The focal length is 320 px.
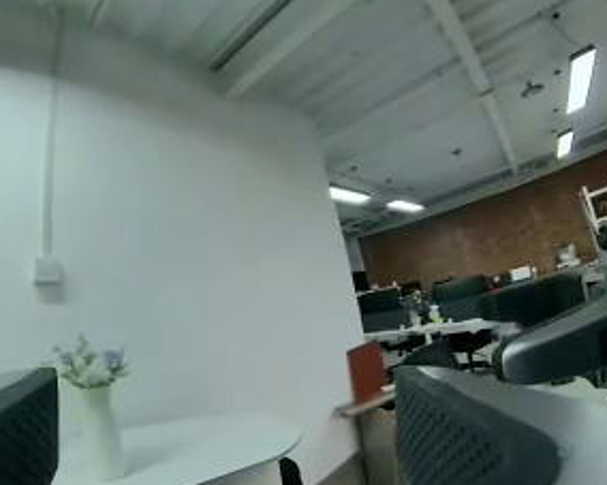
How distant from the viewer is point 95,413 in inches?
24.24

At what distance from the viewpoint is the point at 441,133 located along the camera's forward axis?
11.889 ft

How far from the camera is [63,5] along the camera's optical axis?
3.360ft

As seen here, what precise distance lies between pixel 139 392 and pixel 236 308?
591mm

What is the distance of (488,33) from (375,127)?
1.390 metres

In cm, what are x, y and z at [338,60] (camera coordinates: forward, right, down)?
(207.2, 28.3, -124.9)

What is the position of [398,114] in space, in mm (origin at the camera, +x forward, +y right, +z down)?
(2977, 939, -1204)

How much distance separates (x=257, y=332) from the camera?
1.583 m

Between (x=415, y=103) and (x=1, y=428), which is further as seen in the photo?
(x=415, y=103)

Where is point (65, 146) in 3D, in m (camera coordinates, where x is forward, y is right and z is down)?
(1.017, -0.931, -0.379)

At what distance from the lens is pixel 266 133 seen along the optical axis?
6.800ft

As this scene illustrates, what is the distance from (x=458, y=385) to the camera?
0.078m

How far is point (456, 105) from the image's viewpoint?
117.91 inches

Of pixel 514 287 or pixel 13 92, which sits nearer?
pixel 514 287

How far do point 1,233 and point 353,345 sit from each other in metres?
2.117

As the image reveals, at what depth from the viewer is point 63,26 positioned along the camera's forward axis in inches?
41.86

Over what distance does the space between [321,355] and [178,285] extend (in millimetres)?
1036

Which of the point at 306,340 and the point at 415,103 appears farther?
the point at 415,103

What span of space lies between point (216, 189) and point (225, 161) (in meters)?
0.201

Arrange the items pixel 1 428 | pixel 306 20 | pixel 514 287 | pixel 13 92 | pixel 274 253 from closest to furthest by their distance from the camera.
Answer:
pixel 1 428 < pixel 514 287 < pixel 13 92 < pixel 306 20 < pixel 274 253

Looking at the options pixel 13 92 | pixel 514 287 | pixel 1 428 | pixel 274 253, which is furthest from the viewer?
pixel 274 253

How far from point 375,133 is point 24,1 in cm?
312.7

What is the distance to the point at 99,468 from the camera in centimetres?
58.3
